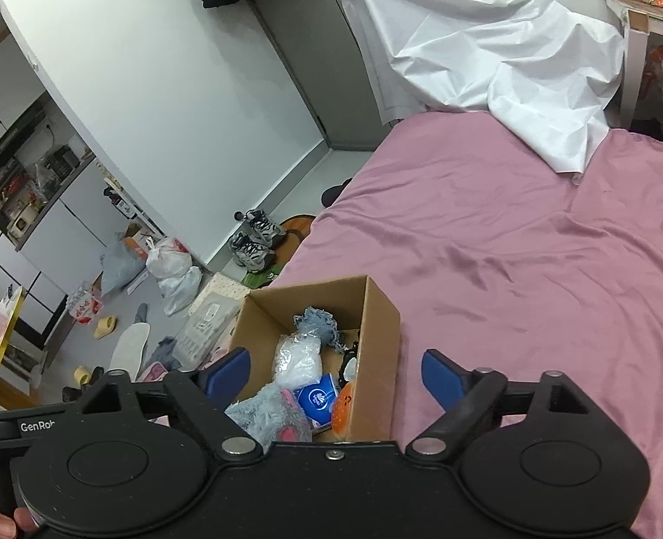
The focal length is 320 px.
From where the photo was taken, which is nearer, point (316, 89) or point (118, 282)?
point (316, 89)

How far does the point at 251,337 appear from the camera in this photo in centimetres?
34.7

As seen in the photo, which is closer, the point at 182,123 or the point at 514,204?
the point at 514,204

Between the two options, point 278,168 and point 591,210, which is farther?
point 278,168

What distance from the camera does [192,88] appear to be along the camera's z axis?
108.0cm

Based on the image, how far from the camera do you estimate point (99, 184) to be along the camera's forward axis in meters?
1.778

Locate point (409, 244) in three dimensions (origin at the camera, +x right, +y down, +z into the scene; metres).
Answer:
(0.098, -0.031, 0.398)

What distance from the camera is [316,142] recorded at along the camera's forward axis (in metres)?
1.623

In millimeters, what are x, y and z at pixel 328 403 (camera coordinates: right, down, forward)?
(-3, 130, 296)

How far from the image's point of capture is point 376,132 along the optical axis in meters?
1.395

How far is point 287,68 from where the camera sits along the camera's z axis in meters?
1.353

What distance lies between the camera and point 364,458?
0.054 metres

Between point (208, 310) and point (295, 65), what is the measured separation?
1174mm

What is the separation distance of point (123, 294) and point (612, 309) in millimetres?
2169

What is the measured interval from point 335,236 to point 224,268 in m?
1.016

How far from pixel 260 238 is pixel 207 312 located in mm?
359

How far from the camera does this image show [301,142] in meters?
1.557
